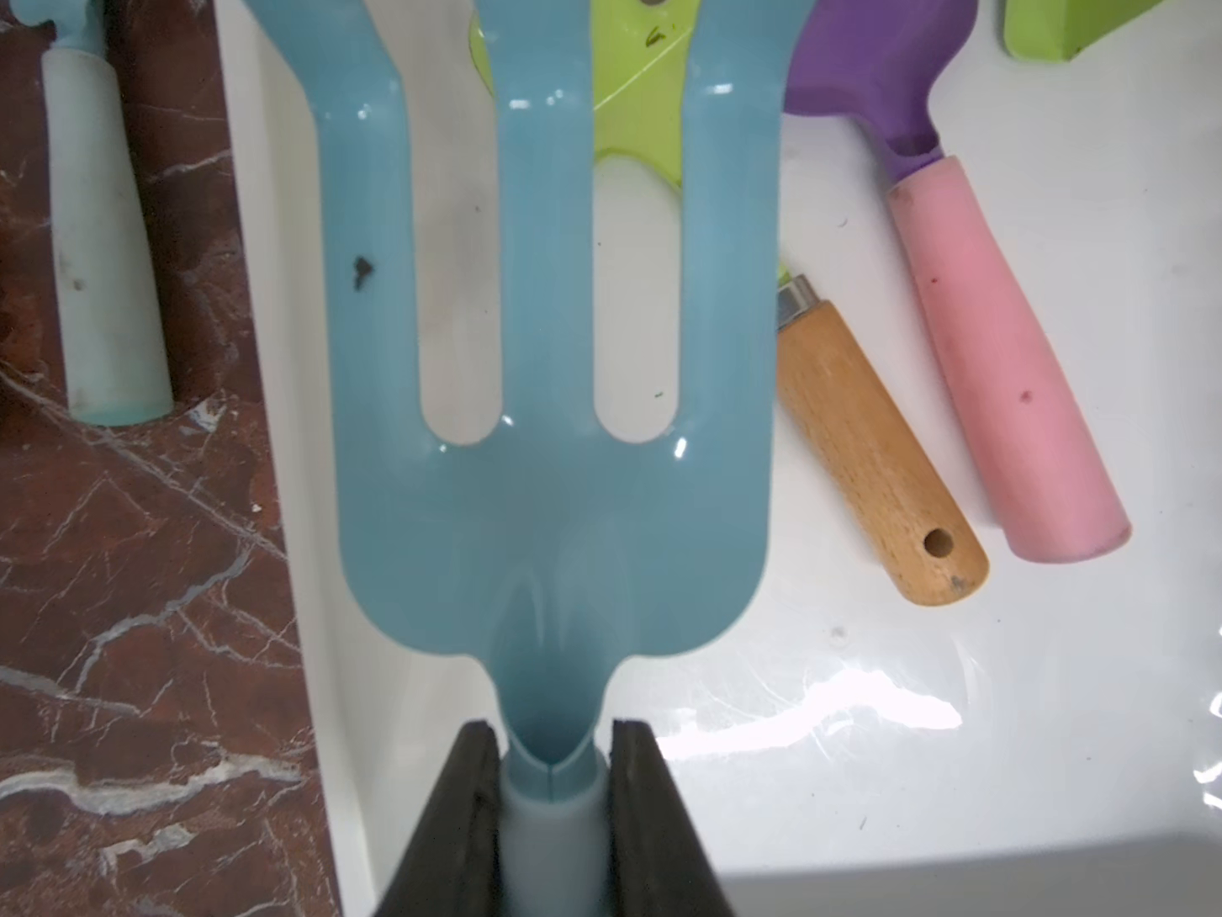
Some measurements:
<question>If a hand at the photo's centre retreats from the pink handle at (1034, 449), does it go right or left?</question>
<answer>left</answer>
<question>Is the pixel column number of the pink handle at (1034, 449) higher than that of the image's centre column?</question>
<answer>yes</answer>
